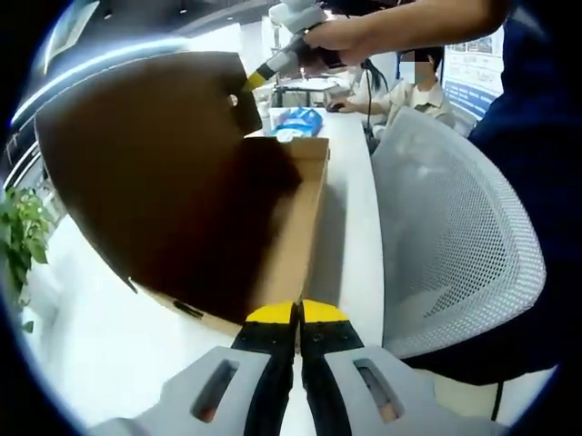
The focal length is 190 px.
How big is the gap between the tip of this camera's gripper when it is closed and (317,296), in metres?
0.089

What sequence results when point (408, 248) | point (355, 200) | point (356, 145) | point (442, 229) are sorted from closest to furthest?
point (442, 229) → point (408, 248) → point (355, 200) → point (356, 145)

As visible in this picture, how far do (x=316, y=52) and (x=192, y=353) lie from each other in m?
0.419

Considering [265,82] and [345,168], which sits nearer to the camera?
[265,82]

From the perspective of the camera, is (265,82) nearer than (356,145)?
Yes

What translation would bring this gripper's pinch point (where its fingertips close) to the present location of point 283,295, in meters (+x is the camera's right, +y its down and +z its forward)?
(-0.014, 0.038, 0.075)

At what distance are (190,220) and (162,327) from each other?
0.474 feet

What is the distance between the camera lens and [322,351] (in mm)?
61

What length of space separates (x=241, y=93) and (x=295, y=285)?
28.9 cm

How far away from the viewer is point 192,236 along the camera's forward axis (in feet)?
0.641

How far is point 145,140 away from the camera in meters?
0.117

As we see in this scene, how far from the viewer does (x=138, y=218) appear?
121mm

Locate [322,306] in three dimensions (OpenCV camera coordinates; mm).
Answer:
(13, 50, 98)

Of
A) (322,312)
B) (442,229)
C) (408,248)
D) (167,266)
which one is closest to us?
(322,312)

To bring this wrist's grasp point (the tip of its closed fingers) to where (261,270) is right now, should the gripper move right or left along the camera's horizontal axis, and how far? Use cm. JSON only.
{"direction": "left", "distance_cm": 4.2}

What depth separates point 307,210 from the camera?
296 millimetres

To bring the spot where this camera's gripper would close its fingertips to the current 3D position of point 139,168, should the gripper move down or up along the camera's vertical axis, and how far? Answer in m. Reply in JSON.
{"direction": "up", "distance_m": 0.091}

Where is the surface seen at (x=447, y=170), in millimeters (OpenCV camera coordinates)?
(207, -64, 200)

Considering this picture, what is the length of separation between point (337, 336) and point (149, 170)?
18.7 cm

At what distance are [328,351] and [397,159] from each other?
0.362 m

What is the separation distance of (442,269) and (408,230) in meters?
0.088

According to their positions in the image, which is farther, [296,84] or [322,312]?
[296,84]

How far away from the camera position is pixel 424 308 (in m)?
0.147

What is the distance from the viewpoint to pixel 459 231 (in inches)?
5.96

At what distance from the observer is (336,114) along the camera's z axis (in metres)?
0.736

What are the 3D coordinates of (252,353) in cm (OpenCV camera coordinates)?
(-1.8, 5.3, 5.8)

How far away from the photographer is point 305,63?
218 millimetres
